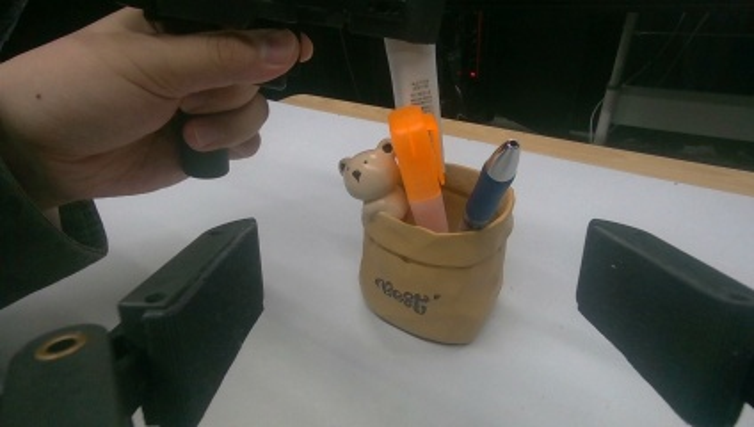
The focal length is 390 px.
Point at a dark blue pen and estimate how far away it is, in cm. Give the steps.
Position in the image: (493, 182)
Edges: (479, 176), (506, 191)
Apparent span = sqrt((506 - 479)**2 + (191 - 176)**2) = 31 px
Physical span ~ 1.0 cm
Depth = focal length * physical span / apparent span = 390 * 1.0 / 31 = 12.6 cm
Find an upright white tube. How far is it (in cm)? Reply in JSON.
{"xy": [411, 75], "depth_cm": 18.6}
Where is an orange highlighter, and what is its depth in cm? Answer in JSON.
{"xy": [420, 164], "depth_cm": 16.9}
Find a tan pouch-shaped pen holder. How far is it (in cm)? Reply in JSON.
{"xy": [436, 274], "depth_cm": 18.5}
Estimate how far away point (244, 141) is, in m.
0.208
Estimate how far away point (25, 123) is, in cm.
15.1
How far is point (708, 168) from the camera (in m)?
0.392
